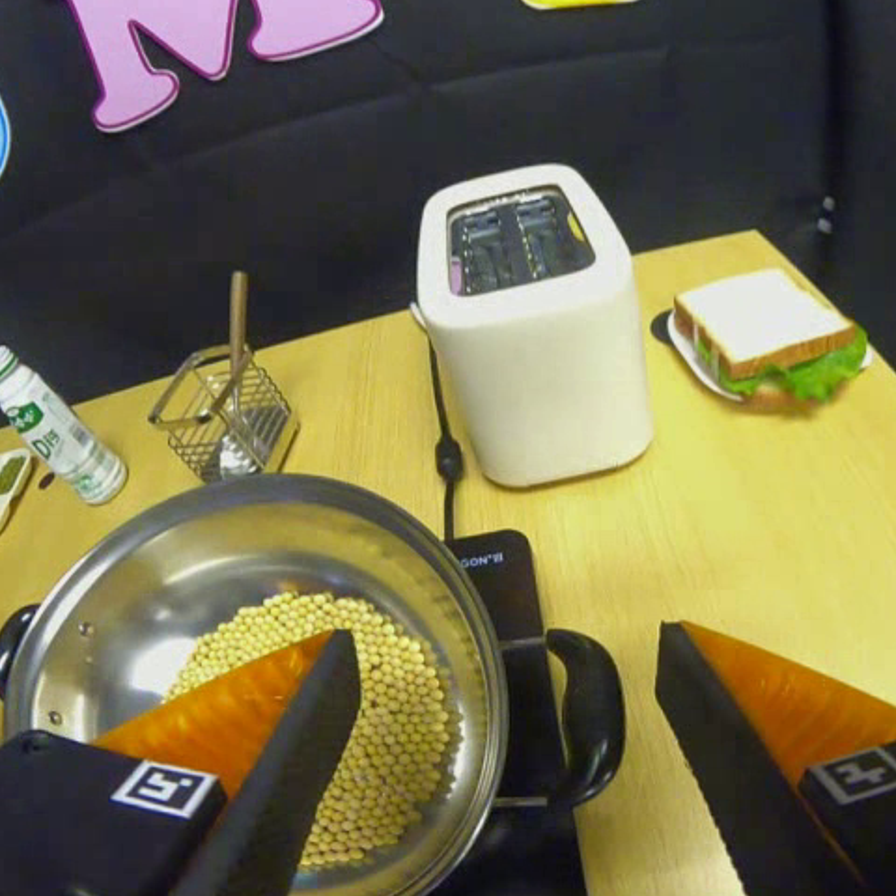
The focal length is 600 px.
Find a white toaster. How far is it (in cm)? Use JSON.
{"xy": [534, 320], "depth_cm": 31.6}
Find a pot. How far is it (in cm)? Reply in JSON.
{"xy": [142, 581], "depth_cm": 28.9}
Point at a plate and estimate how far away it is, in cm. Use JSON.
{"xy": [689, 359], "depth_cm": 45.4}
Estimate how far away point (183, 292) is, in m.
0.74
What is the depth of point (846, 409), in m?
0.38
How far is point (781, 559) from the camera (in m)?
0.31
